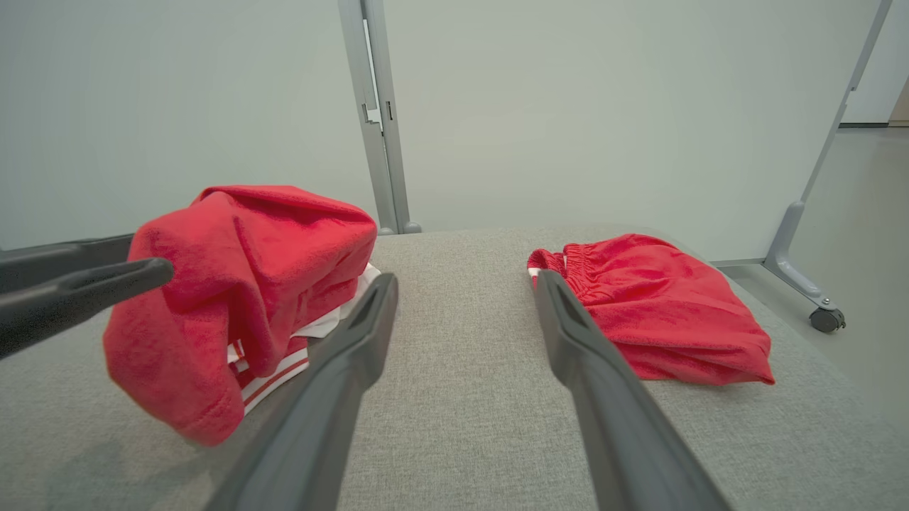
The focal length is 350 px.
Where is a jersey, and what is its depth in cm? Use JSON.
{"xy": [242, 284], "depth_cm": 17.5}
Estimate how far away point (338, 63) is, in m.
0.622
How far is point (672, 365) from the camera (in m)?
0.236
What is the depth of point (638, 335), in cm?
24.0
